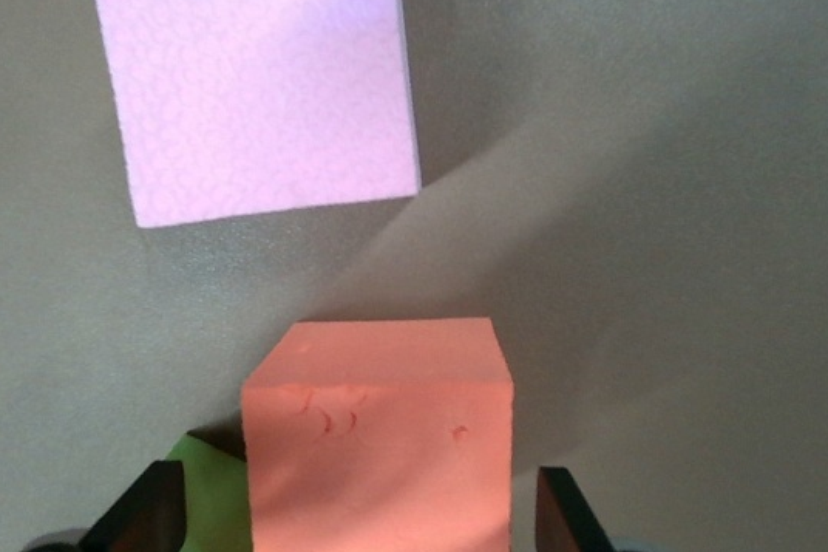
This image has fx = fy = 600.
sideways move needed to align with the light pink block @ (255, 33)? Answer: Left 18 mm
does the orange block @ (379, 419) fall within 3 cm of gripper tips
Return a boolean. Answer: False
